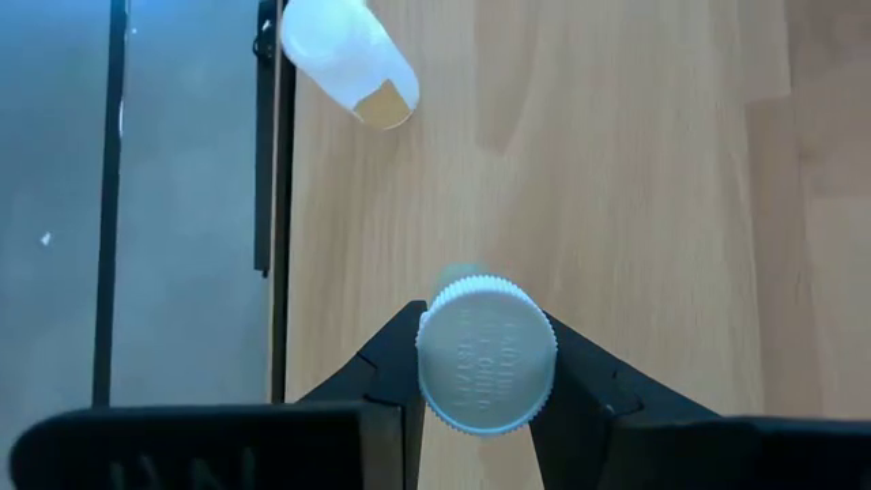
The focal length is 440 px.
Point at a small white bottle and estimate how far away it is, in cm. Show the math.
Position in the image: (485, 355)
Edges: (471, 432), (499, 278)
Span in pixels = √((499 - 471)² + (432 - 278)²) = 157 px
Real span ≈ 2.7 cm
Depth = focal length × real span / span in pixels = 440 × 2.7 / 157 = 7.6 cm
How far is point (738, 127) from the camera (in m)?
0.166
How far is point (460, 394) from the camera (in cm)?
7.5
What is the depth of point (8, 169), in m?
1.606
